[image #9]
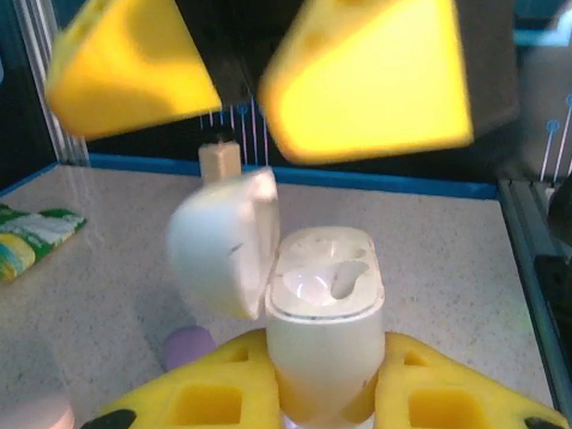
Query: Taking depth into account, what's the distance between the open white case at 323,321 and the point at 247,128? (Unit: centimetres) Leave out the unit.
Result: 70.6
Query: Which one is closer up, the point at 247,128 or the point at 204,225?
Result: point at 204,225
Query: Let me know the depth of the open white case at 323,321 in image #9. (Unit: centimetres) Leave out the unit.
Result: 6.8
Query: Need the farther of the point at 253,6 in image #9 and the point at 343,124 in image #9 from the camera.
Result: point at 253,6 in image #9
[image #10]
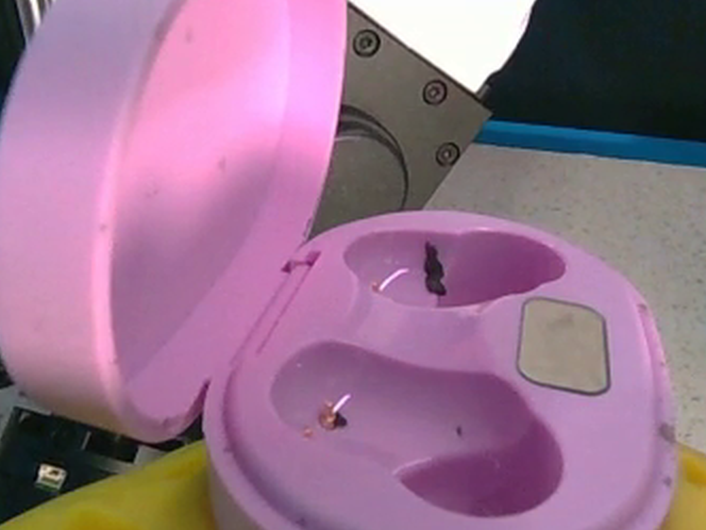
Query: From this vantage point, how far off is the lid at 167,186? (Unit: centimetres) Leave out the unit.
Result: 7.4
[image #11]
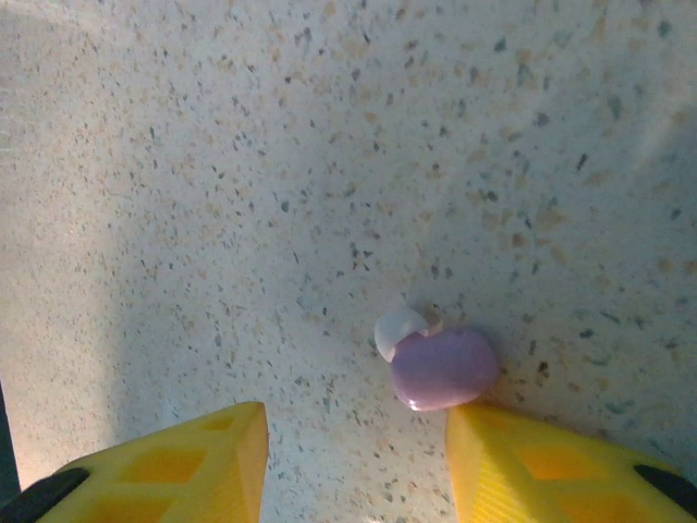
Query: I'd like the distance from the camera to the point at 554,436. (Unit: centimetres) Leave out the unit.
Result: 7.3
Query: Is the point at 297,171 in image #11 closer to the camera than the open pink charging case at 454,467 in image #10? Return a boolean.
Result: False
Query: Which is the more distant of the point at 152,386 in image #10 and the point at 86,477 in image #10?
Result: point at 86,477 in image #10
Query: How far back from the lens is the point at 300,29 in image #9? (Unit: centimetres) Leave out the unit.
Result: 8.4
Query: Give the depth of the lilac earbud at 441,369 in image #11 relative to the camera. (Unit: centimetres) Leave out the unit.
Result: 8.8
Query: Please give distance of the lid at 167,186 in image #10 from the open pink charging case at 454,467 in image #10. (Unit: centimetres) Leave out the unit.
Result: 3.5
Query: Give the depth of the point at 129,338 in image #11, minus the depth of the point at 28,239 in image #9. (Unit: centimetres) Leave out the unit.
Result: -33.1
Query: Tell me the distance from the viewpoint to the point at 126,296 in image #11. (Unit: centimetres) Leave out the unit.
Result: 20.4
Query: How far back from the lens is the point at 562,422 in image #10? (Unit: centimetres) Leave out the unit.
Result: 6.6
